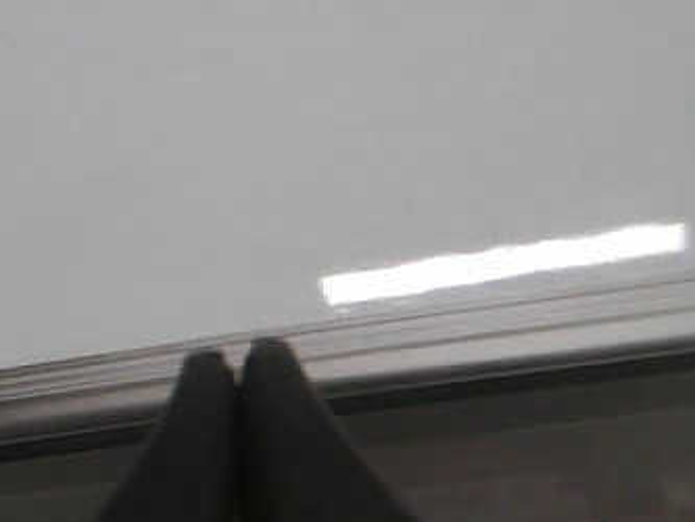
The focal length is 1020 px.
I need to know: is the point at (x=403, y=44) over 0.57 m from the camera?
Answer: Nope.
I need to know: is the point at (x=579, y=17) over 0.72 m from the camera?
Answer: Nope.
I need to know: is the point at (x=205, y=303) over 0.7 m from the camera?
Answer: Nope.
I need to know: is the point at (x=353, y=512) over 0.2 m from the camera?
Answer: Nope.
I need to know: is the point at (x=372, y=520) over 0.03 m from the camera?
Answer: Yep.
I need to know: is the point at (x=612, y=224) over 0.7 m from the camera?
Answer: Nope.
